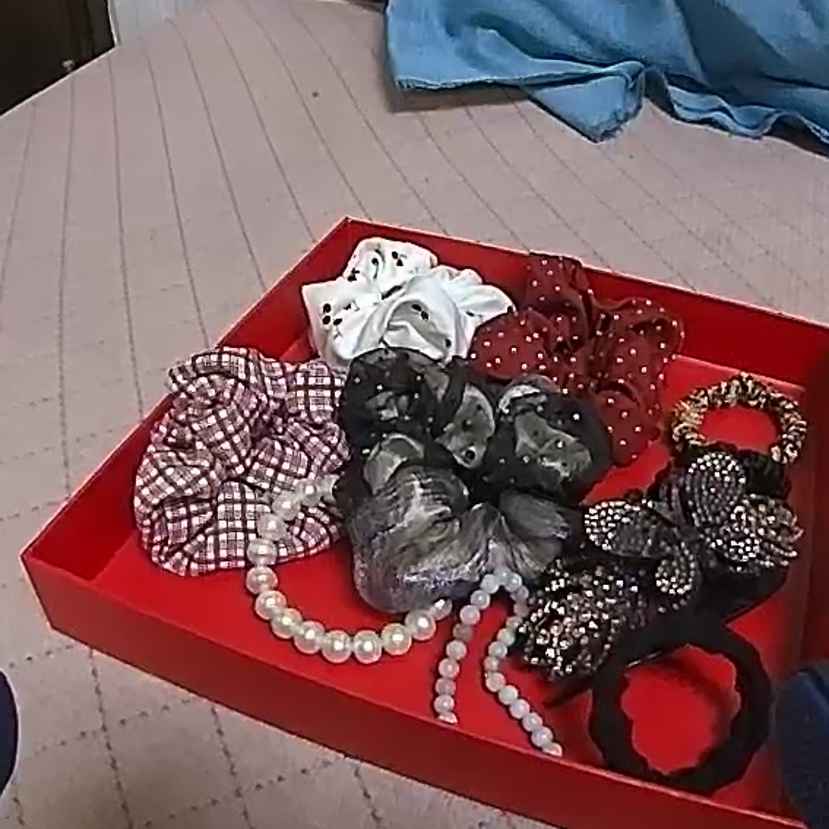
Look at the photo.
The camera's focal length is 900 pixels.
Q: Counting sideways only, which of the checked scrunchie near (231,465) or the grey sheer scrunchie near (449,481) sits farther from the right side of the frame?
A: the checked scrunchie
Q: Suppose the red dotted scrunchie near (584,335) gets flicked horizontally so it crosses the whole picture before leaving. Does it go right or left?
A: left
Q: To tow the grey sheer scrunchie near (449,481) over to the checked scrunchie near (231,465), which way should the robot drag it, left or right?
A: left
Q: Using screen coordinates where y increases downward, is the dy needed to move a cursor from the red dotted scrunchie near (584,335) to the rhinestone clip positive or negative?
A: positive
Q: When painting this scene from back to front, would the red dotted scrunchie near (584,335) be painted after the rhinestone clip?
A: no
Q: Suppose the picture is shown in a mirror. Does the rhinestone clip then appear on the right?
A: no
